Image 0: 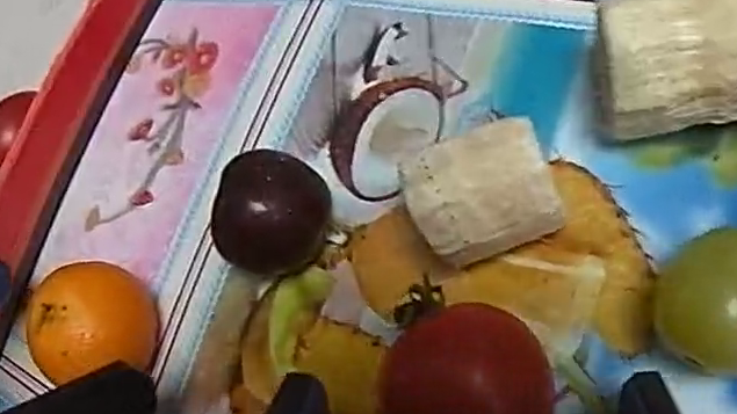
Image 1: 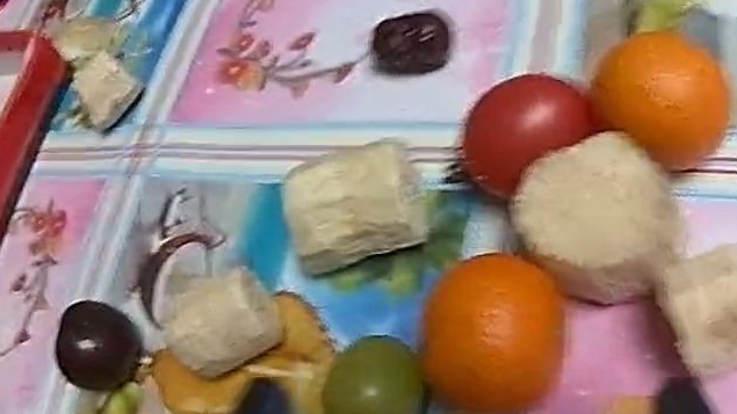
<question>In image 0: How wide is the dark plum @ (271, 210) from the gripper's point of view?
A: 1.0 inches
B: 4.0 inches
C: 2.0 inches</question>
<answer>A: 1.0 inches</answer>
